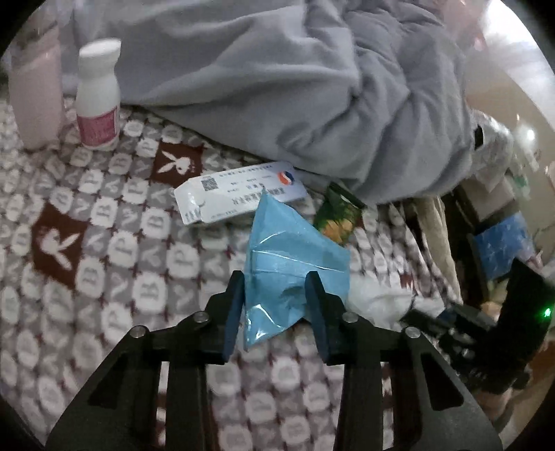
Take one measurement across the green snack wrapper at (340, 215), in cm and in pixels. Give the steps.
Real size ≈ 4.5 cm
Edges: (321, 204), (357, 225)
Apparent size = √((357 - 321)² + (225 - 204)²) = 42 px
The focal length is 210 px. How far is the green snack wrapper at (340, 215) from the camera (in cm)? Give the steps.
Depth = focal length · real size / apparent size = 210 · 4.5 / 42 = 22.5 cm
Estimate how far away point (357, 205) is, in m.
0.23
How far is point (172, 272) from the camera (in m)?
0.14
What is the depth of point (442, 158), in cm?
22.0
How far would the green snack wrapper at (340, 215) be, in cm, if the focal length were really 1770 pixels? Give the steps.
Depth = focal length · real size / apparent size = 1770 · 4.5 / 42 = 189.6 cm
